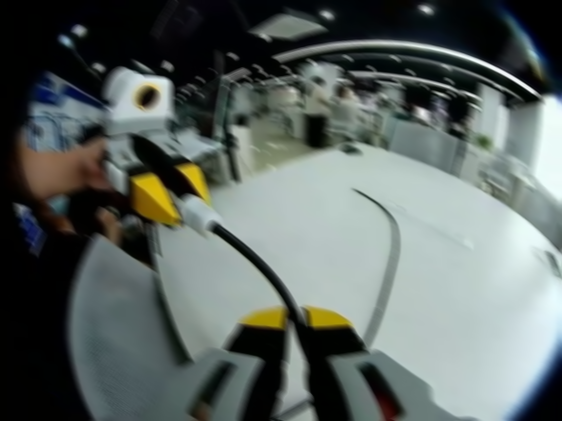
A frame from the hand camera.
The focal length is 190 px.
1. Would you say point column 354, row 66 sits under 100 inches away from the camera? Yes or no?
No.
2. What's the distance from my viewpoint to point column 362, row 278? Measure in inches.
12.0 inches.
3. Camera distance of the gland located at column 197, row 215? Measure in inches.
4.3 inches.
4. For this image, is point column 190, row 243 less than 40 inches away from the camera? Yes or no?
Yes.
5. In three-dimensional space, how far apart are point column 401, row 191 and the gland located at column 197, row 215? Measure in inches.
25.1 inches.
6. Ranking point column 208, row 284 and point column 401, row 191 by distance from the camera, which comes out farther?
Point column 401, row 191.
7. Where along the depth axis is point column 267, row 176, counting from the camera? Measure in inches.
26.7 inches.
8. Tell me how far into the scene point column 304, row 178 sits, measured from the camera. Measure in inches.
25.4 inches.
